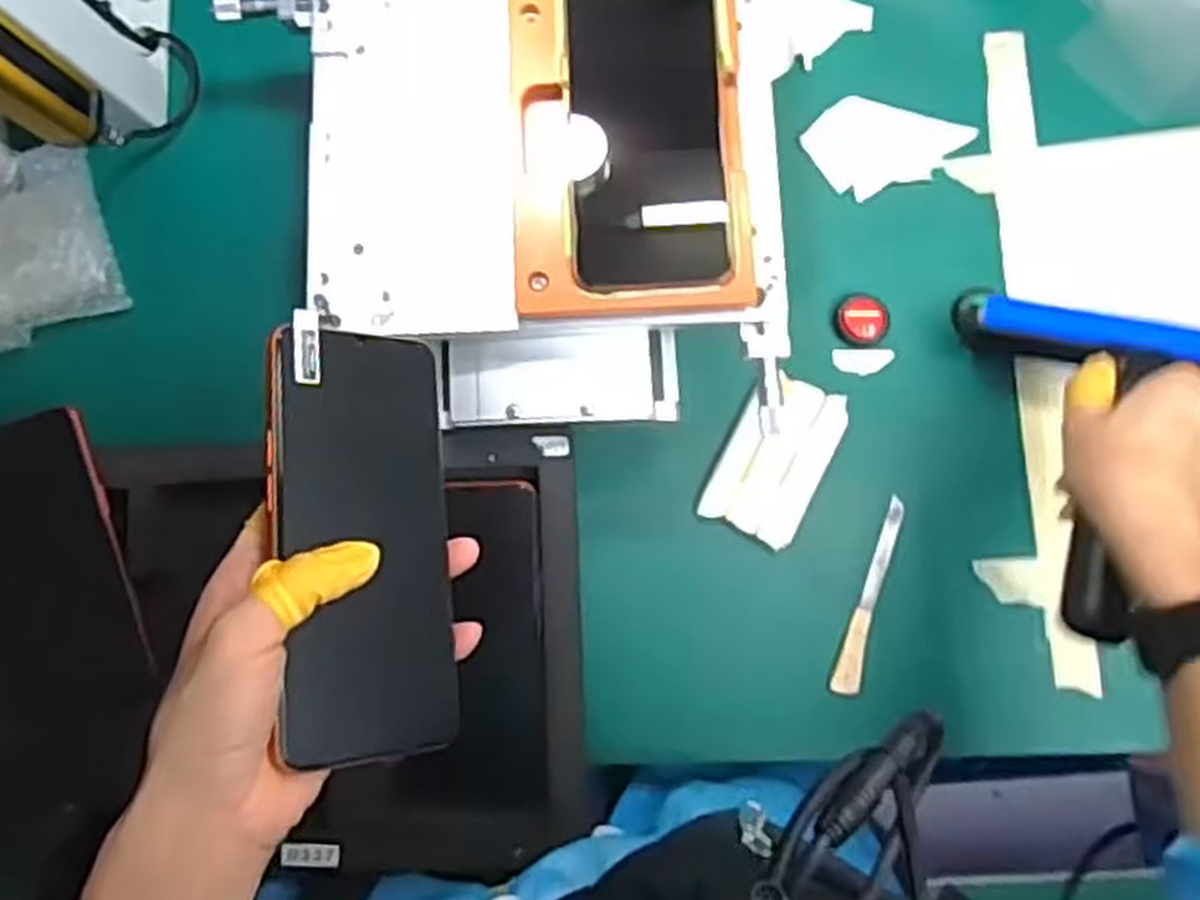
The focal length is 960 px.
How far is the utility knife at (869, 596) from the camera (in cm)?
55.7
